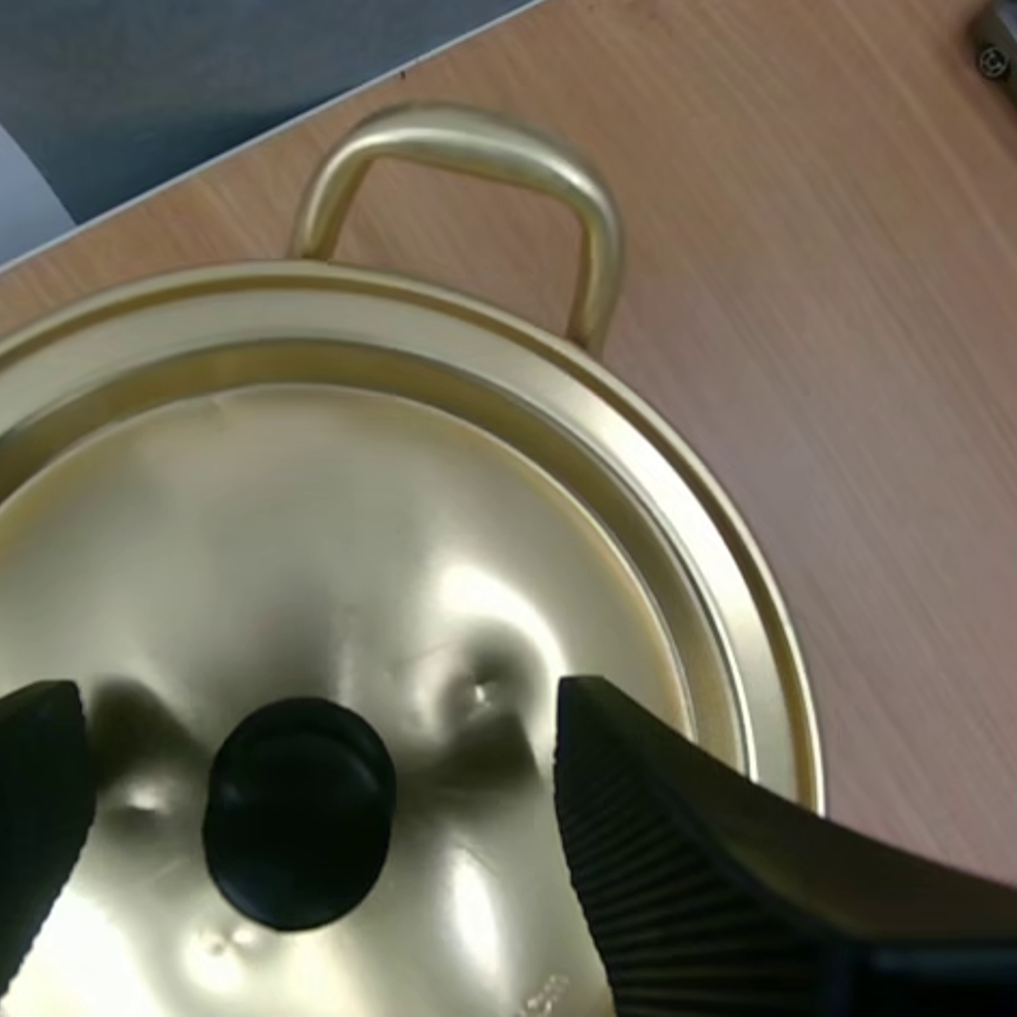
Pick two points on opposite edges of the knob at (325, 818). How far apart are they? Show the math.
Actual size ≈ 2.6 cm
Endpoints: (207, 802), (391, 827)
Size in pixels = √((391 - 207)² + (827 - 802)²) = 186 px
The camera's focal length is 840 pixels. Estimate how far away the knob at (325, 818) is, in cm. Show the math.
Depth = focal length × actual size / size in pixels = 840 × 2.6 / 186 = 11.7 cm
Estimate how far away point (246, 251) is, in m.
0.214
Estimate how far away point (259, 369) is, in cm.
14.2
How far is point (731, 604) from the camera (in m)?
0.141
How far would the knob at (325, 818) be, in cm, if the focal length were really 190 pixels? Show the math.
Depth = focal length × actual size / size in pixels = 190 × 2.6 / 186 = 2.7 cm
